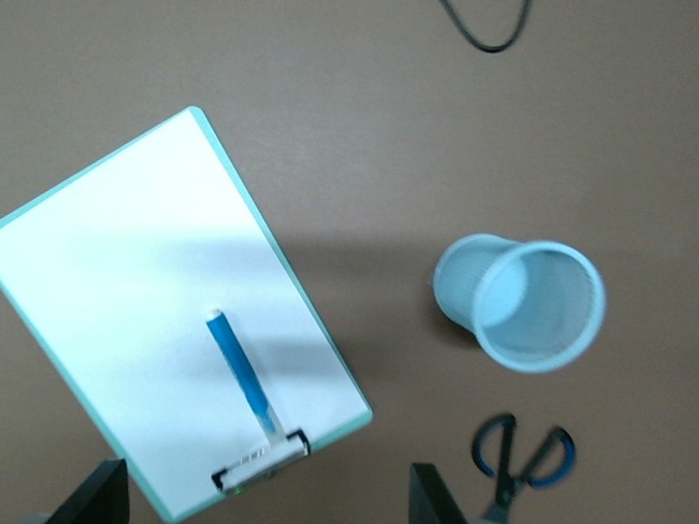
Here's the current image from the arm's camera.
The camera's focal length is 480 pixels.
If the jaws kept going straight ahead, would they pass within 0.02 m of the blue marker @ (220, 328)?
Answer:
No.
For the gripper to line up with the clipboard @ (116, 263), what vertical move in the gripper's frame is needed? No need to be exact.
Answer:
Up: 0.06 m.
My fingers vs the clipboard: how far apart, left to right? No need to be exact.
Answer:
Left: 0.15 m.
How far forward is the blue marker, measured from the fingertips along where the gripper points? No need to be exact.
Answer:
Roughly 0.24 m.
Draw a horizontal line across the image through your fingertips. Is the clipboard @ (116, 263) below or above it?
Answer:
Above.
